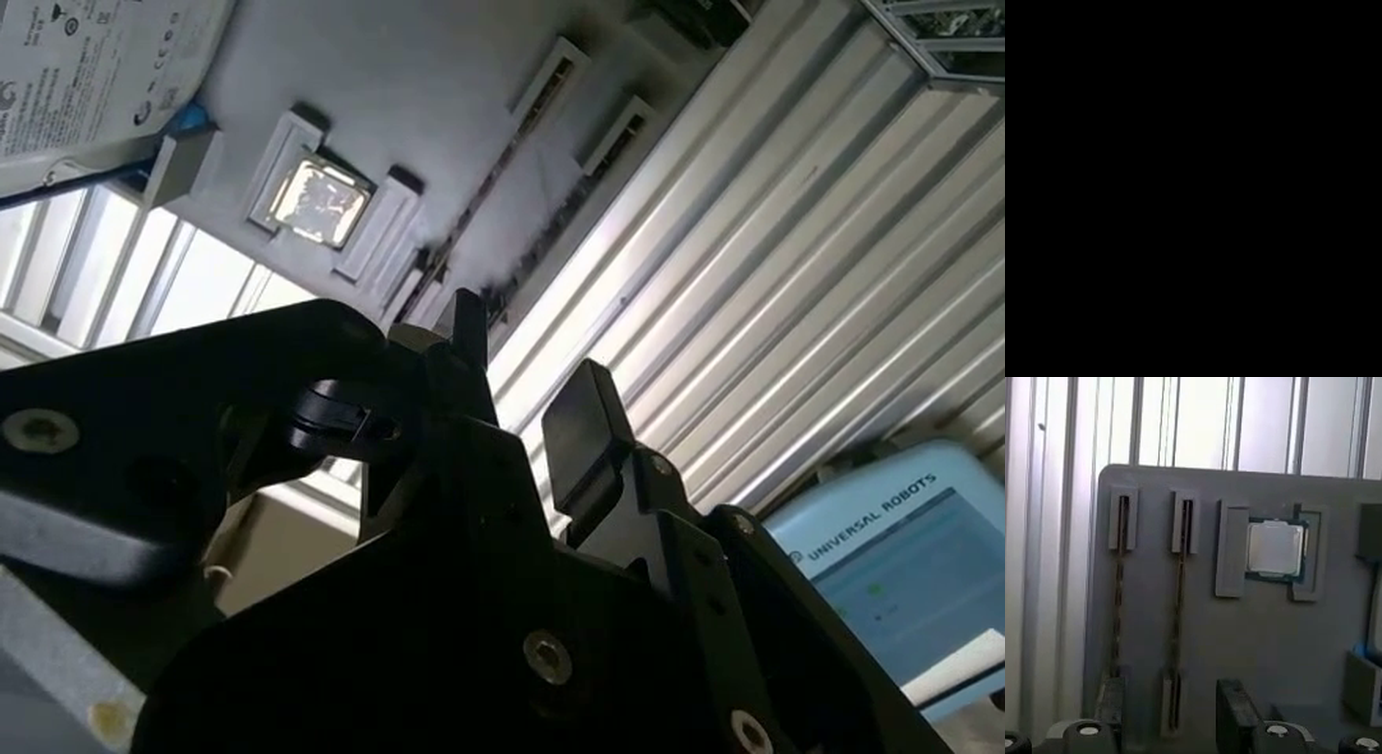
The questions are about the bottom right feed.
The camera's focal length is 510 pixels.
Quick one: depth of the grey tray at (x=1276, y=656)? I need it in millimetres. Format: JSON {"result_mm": 314}
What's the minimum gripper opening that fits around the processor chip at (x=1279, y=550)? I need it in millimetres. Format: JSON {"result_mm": 31}
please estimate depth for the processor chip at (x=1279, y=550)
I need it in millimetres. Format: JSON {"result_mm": 299}
